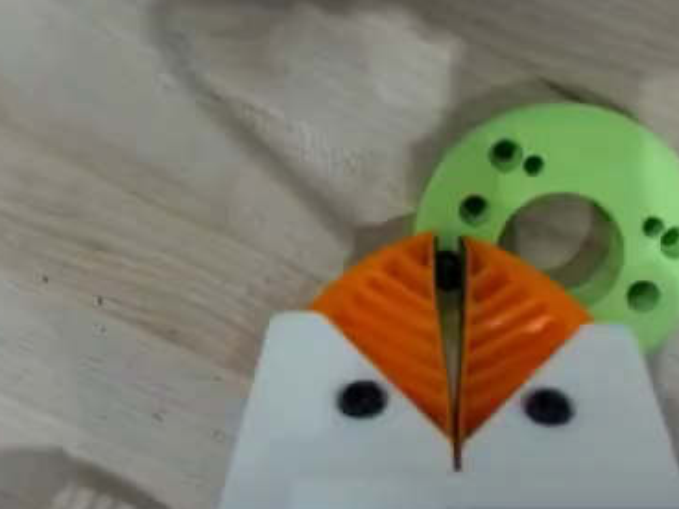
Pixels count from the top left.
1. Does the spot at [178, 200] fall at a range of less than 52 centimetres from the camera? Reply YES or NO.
YES
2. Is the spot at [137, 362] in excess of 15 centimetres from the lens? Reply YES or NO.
YES
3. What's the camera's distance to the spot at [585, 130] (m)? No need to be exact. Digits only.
0.18
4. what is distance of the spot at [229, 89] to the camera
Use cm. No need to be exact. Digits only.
22
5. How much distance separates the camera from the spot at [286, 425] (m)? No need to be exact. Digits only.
0.14
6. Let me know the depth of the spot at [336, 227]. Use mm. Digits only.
224
